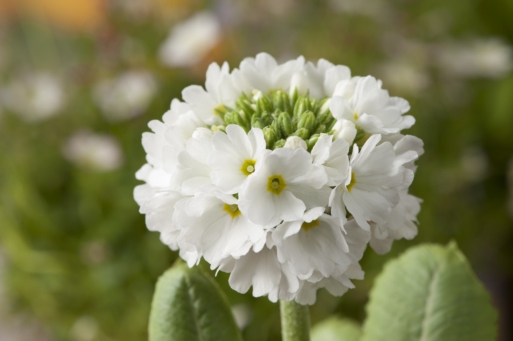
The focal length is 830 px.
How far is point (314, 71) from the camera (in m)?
0.204
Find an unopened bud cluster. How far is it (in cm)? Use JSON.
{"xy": [279, 116], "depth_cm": 18.9}
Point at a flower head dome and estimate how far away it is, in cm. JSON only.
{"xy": [282, 174], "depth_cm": 17.5}
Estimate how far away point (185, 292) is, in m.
0.202
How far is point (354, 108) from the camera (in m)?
0.189
